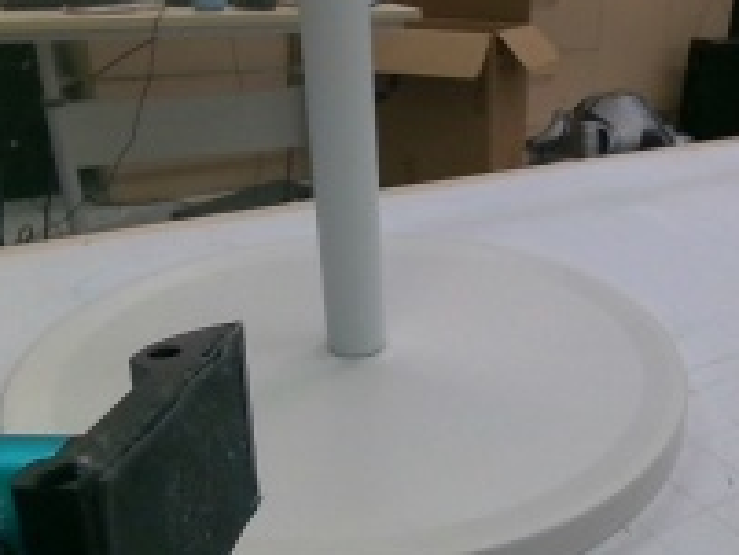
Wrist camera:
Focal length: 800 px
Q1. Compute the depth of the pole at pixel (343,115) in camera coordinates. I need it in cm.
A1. 23.0 centimeters.

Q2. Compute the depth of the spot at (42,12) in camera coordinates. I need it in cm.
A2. 154.9 centimeters.

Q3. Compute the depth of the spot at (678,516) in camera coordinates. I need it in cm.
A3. 19.5 centimeters.

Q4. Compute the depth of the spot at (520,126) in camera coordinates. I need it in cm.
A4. 250.6 centimeters.

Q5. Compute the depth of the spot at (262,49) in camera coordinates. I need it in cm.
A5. 243.9 centimeters.

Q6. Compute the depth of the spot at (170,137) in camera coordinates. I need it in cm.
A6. 199.2 centimeters.

